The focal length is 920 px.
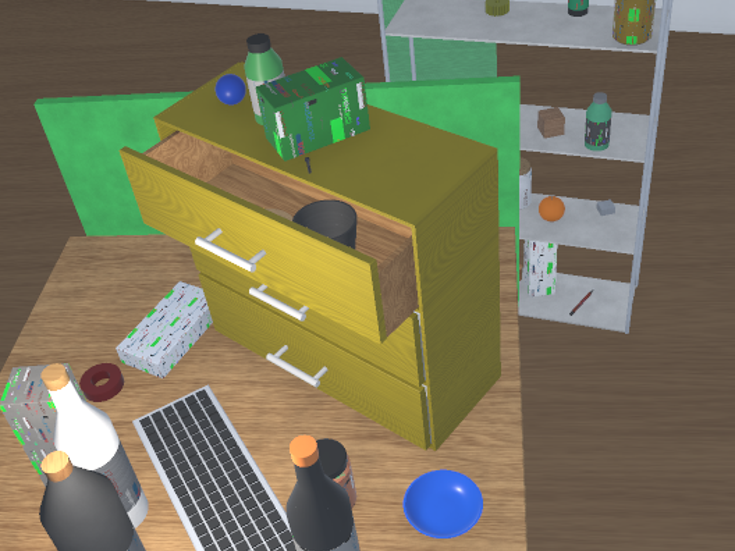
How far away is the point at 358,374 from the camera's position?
1331 mm

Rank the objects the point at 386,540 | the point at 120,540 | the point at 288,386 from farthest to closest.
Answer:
the point at 288,386 → the point at 386,540 → the point at 120,540

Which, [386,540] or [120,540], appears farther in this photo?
[386,540]

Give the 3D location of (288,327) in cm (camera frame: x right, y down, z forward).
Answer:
(-11.9, 7.9, 138.4)

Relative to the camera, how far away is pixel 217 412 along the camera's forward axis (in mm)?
1418

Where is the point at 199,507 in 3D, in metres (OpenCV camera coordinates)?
(-0.236, 0.326, 1.293)

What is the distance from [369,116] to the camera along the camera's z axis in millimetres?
1239

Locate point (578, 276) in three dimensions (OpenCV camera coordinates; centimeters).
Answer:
(61.6, 0.2, 269.5)

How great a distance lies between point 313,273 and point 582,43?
3.771ft

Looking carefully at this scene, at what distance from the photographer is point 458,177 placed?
1.116m

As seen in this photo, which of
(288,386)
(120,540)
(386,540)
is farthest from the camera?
(288,386)

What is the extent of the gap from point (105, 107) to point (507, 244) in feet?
2.565

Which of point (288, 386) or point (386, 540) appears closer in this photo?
point (386, 540)

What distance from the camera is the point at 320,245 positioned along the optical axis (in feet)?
3.508

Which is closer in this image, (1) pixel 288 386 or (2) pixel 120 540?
(2) pixel 120 540

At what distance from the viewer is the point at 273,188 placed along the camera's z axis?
1373mm

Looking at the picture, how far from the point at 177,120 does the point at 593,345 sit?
1552 mm

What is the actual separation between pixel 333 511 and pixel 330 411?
0.379m

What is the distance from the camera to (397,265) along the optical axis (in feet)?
3.541

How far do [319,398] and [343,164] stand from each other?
43.6 cm

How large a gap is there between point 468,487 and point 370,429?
185mm

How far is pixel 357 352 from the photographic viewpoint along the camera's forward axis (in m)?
1.295

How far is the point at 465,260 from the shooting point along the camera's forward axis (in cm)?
119.2
